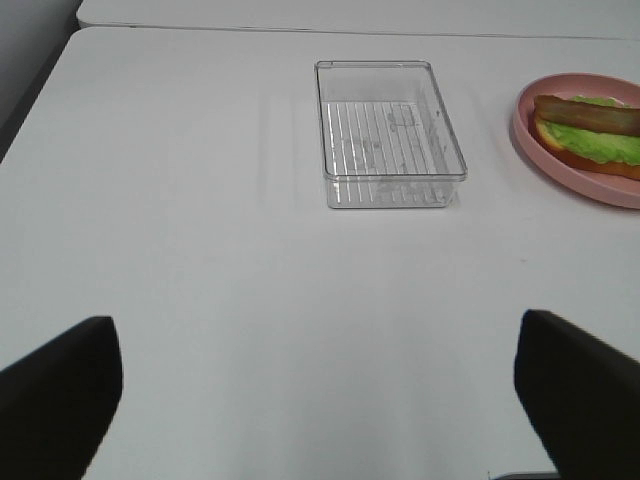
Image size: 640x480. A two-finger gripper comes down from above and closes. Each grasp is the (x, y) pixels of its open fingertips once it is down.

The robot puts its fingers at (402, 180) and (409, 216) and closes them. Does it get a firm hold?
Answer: Yes

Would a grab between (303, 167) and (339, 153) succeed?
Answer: Yes

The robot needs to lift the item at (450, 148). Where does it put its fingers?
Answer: [[299, 148], [342, 146]]

